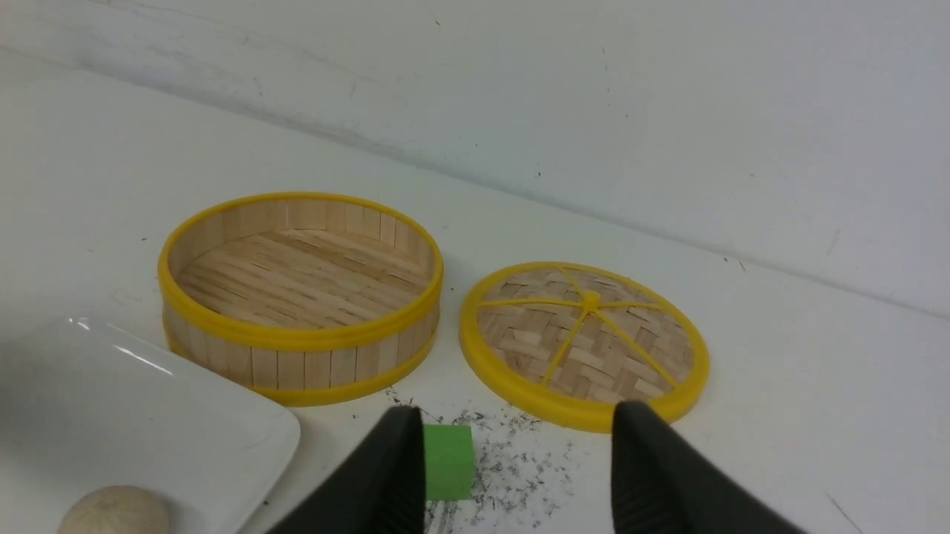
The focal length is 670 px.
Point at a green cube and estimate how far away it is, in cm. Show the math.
Position in the image: (447, 460)
Edges: (447, 425), (450, 501)
Span in pixels = √((450 - 447)² + (501 - 425)²) = 76 px
True span ≈ 4.8 cm
Distance from the camera = focal length · true span / span in pixels = 670 · 4.8 / 76 = 42.3 cm
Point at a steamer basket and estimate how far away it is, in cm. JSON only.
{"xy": [297, 297], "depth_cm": 56.5}
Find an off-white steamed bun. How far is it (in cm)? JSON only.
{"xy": [115, 507], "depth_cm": 35.7}
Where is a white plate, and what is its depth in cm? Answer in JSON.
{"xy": [148, 414], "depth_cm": 46.4}
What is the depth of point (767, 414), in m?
0.56
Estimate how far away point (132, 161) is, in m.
0.79
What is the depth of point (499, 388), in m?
0.53
